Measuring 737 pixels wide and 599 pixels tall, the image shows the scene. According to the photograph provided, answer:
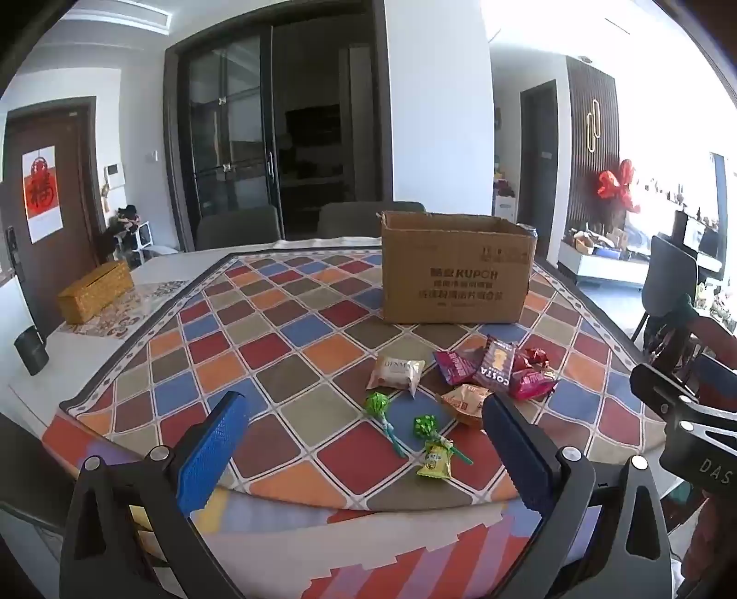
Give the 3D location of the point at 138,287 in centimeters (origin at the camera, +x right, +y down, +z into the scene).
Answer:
(-69.3, -7.9, 66.2)

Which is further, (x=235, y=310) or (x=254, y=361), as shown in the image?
(x=235, y=310)

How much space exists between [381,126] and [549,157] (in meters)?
2.279

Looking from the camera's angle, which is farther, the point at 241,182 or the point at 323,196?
the point at 323,196

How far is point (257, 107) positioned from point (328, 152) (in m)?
2.003

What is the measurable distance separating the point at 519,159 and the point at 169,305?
3837 millimetres

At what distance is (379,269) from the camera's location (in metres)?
0.641

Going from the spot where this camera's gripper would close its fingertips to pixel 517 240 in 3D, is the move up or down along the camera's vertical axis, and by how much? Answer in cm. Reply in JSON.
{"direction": "up", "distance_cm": 13.7}

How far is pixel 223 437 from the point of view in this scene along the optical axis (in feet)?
0.272

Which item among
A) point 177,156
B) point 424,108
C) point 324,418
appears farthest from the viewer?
point 177,156

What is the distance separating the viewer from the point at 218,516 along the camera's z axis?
177 millimetres

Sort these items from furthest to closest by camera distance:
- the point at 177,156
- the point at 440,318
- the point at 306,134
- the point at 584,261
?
the point at 306,134
the point at 584,261
the point at 177,156
the point at 440,318

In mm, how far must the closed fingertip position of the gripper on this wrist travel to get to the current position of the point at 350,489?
141

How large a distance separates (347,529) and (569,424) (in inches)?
10.05

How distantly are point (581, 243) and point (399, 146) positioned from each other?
1.729 meters

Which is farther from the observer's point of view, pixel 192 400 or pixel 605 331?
pixel 605 331

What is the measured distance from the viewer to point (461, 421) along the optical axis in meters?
0.256

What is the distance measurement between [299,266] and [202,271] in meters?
0.309

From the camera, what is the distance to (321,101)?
1775mm

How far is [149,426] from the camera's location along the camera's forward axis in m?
0.256

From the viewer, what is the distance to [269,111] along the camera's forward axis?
4.413 feet

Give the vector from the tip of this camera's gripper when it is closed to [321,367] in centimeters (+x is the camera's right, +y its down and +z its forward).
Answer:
(-5.7, 3.5, 23.0)

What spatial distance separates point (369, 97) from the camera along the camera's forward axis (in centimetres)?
129.8

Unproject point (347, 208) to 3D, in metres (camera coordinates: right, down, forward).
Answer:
(-0.060, -0.348, 0.896)

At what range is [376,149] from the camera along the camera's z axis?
4.690ft

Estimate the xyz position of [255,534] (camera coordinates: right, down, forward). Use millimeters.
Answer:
(-91, 183, 169)

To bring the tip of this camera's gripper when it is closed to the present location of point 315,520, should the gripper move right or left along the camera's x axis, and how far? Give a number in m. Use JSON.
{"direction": "left", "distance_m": 0.041}
